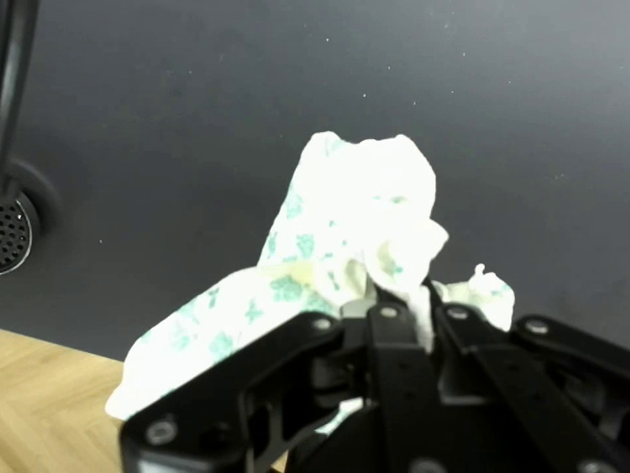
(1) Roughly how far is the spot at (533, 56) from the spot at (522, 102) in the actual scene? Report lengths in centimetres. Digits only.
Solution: 3.9
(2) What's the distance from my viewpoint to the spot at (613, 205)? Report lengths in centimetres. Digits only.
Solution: 48.3
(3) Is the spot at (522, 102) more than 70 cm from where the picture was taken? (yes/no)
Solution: No.
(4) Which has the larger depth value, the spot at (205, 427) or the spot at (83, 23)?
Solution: spot at (83, 23)
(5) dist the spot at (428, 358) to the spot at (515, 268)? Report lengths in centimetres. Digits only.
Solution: 44.0
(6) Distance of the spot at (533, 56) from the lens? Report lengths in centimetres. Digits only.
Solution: 42.8
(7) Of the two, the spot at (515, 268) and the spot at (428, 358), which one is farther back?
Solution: spot at (515, 268)
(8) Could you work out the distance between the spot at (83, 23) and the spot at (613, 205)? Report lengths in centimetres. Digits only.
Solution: 51.6
